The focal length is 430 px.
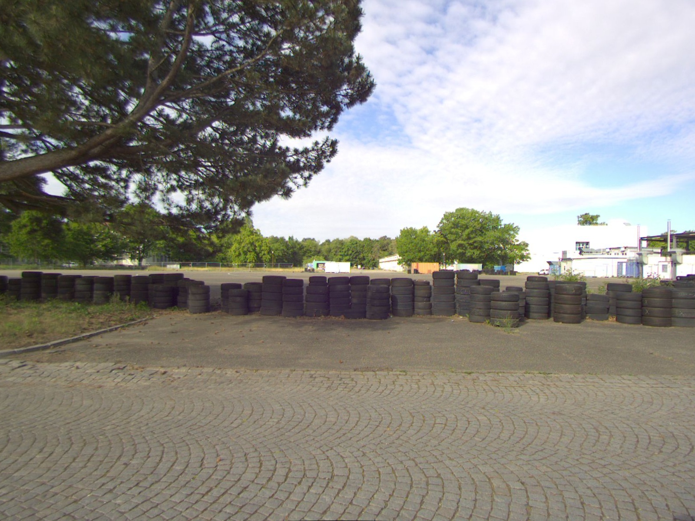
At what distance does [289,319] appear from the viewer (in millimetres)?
10644

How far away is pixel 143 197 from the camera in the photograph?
971cm

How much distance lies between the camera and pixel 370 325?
32.2ft

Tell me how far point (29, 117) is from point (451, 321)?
913 centimetres

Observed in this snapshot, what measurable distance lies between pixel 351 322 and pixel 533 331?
4034 millimetres

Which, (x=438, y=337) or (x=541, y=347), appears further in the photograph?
(x=438, y=337)

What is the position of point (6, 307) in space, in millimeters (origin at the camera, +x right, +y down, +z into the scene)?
(-7257, 957, 8964)

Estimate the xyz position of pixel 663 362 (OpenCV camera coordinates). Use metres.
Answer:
(4.94, 1.53, 6.79)

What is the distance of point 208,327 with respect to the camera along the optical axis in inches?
362

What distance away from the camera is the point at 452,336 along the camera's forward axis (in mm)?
8483

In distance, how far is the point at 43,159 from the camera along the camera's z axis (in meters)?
10.3

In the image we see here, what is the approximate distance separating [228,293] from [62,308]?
4.37 metres

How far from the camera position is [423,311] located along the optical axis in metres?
12.6

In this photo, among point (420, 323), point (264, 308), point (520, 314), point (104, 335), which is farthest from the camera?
point (264, 308)

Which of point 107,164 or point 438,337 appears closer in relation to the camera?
point 438,337

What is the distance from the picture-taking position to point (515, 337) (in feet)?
28.0

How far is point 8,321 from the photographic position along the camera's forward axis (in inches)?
307

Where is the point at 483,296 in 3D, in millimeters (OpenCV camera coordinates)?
(3606, 927, 11454)

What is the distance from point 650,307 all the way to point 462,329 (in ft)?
21.5

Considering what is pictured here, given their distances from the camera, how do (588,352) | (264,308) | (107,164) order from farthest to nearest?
(107,164), (264,308), (588,352)

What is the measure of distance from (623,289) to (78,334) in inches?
550

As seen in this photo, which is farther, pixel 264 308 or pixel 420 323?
pixel 264 308

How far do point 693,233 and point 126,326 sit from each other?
84397 mm
